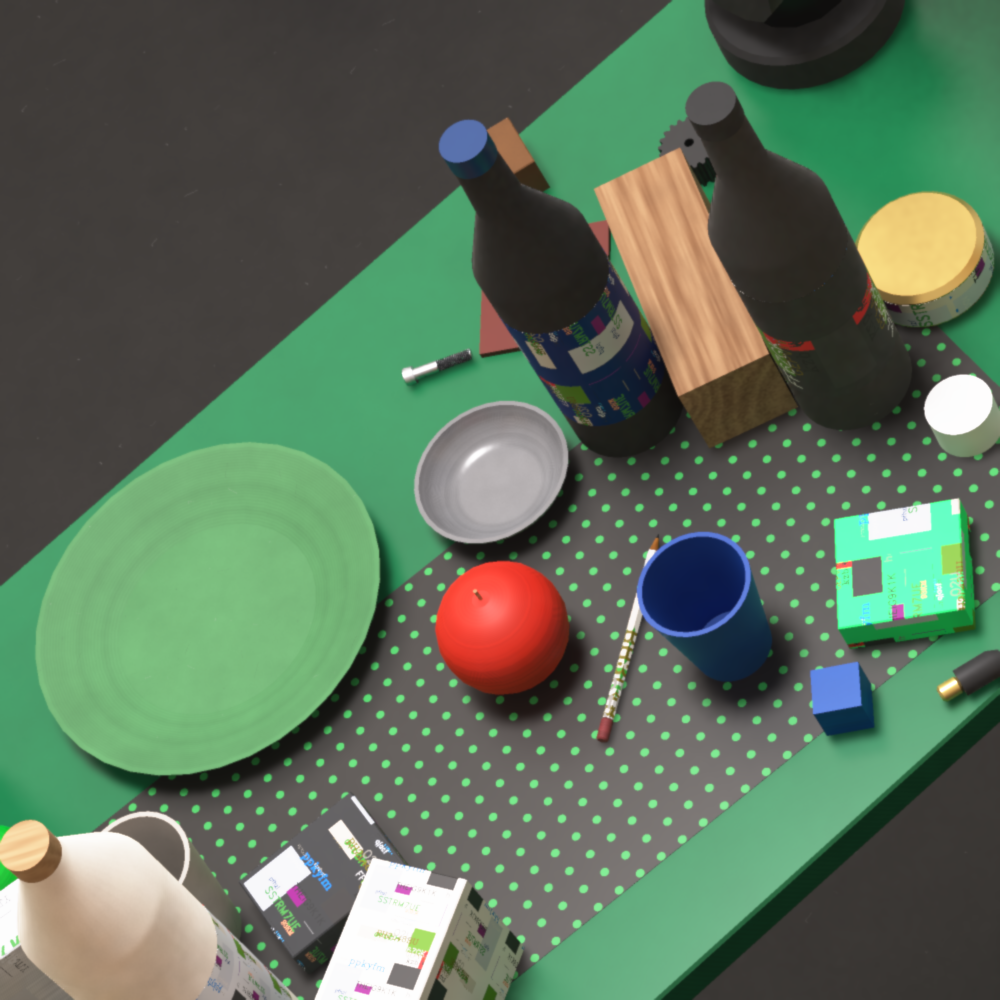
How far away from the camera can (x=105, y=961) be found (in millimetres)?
2002

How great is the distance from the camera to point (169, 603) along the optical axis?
2407mm

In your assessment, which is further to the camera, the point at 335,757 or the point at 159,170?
the point at 159,170

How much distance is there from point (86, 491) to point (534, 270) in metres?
1.554

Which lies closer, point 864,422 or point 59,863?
point 59,863

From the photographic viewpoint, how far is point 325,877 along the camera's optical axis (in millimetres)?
2231

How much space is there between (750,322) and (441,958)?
1.499 ft

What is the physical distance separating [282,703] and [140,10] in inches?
70.85

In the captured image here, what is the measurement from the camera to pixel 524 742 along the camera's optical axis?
7.419 ft

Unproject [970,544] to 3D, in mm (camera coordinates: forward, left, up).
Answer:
(2217, -285, -27)

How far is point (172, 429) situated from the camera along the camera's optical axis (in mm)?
3669

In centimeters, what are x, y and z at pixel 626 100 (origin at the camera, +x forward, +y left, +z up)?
(249.1, -8.6, 27.2)

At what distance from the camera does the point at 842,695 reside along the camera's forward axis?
2.164 m

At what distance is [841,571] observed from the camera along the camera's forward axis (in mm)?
2210

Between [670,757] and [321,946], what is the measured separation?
241 millimetres

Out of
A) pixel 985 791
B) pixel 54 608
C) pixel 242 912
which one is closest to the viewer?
pixel 242 912

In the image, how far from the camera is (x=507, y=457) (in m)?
2.370
